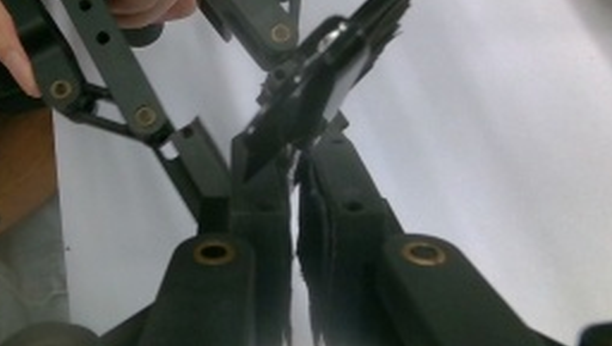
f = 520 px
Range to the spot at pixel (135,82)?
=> 13.1 cm
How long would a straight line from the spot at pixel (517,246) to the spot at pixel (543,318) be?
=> 3.0 cm
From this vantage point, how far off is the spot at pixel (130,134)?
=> 13.6 cm
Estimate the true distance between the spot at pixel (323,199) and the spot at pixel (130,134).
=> 7.2 cm
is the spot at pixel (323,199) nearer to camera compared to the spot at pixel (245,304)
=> no
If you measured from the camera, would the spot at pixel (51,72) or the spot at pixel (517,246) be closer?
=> the spot at pixel (51,72)
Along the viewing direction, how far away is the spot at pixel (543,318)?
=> 22.9 cm
